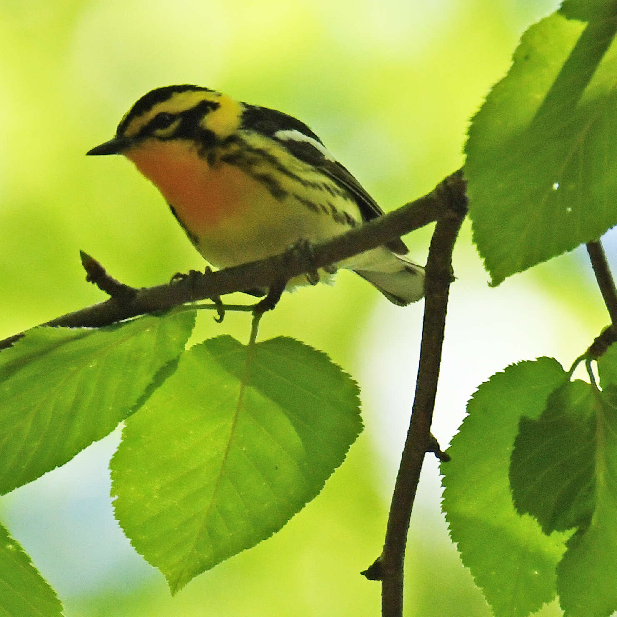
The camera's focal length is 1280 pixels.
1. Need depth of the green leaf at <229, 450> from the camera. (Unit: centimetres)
The depth is 36.2cm.
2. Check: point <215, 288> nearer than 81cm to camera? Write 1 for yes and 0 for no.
1
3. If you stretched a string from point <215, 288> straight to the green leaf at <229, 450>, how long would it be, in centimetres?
4.9cm
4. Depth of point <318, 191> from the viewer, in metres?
0.508m.
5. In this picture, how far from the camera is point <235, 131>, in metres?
Around 0.509m.
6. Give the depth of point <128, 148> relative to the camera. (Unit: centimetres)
Close to 50.8cm.
